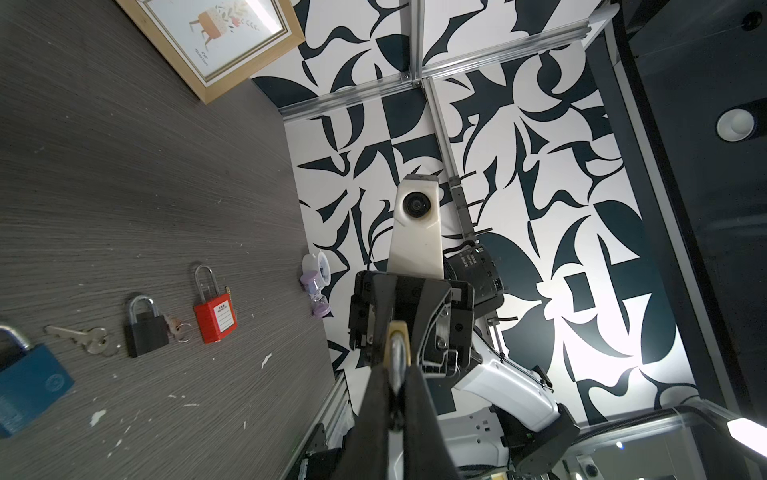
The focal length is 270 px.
If the arms must not cross, with one working from the image's left and the other from its right, which object goes to the right arm, the key located at (92, 339) or the red padlock located at (217, 321)?
1: the key
2: the red padlock
2

If the key located at (92, 339) and the red padlock located at (217, 321) were packed into a tray keeping their left-to-right order from the photo, which end would the red padlock located at (217, 321) go in, right or left?
1: right
2: left
1

Were both items moved onto the same ray from the camera without changing their distances, which would be the occluder, the key located at (92, 339) or the red padlock located at (217, 321)?
1: the key
2: the red padlock
1

Does `assert z(the key located at (92, 339)) <= z(the red padlock located at (217, 321))` pass, with z the distance along the camera's optical axis?
1: yes
2: no
1

